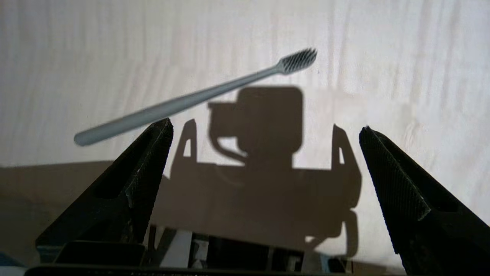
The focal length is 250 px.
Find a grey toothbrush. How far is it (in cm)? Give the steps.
Position in the image: (296, 61)
Opposite edges: (76, 143), (316, 54)
Size in the image = √((316 - 76)² + (143 - 54)²) = 256 px
Real size ≈ 19.3 cm
Depth = focal length × real size / size in the image = 250 × 19.3 / 256 = 18.8 cm
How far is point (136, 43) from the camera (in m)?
0.181
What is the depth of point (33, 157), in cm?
19.2
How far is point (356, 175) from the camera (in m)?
0.180
